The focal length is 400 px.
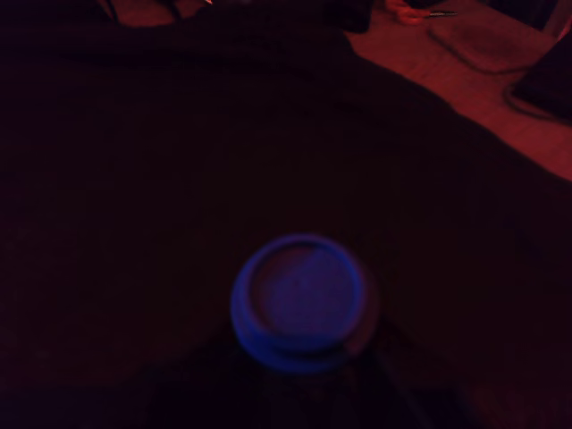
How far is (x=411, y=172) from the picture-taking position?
0.862 ft

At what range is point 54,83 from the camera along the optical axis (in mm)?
263

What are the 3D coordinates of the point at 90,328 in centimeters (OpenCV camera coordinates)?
(-8.3, 4.7, 17.1)

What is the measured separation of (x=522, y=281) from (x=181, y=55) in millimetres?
266

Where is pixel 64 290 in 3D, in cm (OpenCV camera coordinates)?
(-9.9, 3.2, 18.0)

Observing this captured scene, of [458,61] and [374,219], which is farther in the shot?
[458,61]

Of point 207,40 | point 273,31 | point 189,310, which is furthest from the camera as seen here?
point 273,31

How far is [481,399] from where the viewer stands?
173mm

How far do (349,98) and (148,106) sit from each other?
0.144 m

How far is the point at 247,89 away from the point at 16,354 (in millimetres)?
213

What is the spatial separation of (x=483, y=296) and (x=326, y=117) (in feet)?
0.508

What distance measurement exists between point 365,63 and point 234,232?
0.210m

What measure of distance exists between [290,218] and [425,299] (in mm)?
82

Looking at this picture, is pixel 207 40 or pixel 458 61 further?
pixel 458 61

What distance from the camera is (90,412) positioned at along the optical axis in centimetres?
15.1

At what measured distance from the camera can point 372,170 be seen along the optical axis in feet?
0.849

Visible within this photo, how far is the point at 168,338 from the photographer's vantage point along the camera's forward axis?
17.3 centimetres

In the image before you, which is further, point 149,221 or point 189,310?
point 149,221

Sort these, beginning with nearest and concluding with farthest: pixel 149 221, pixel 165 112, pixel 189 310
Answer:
1. pixel 189 310
2. pixel 149 221
3. pixel 165 112

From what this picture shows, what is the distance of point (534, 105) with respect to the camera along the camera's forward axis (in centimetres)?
35.1

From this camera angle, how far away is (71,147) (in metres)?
0.235

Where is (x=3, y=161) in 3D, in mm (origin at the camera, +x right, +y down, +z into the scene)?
(-156, -31, 222)

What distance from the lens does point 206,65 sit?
0.977 feet
